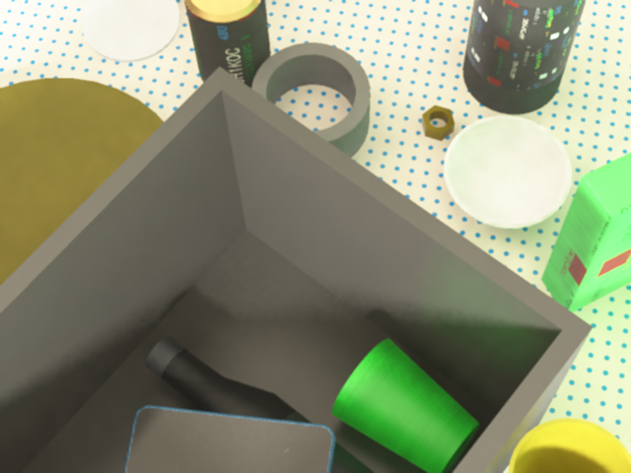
The cup @ <404, 410> appears at a camera distance of 32.5 inches.
From the camera's viewpoint, the farther of the point at <277, 339> and the point at <360, 169> is the point at <277, 339>.
The photo places the nut @ <438, 114> at a depth of 39.4 inches.
